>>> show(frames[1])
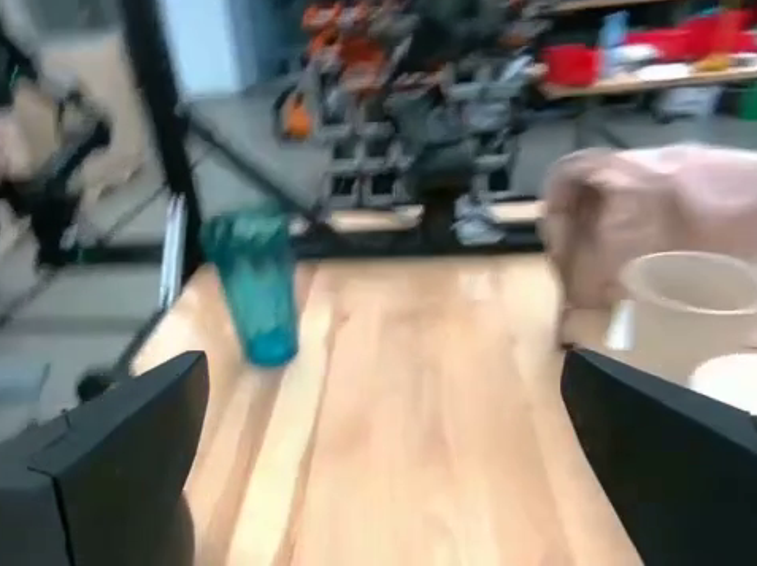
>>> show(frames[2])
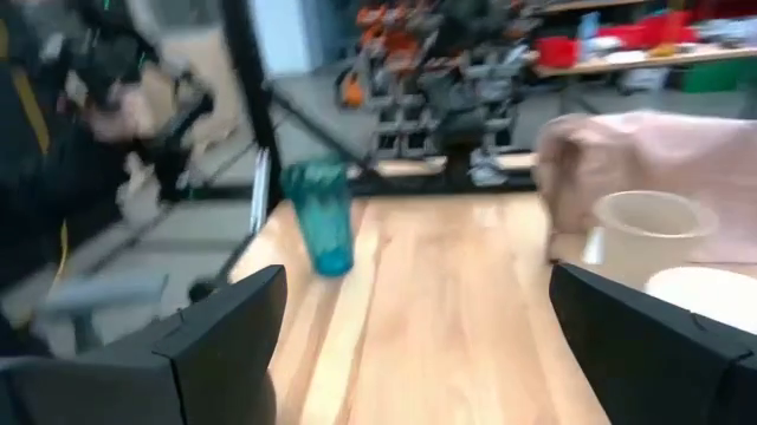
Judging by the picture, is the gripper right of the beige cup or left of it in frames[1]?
left
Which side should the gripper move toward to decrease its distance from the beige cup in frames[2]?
right
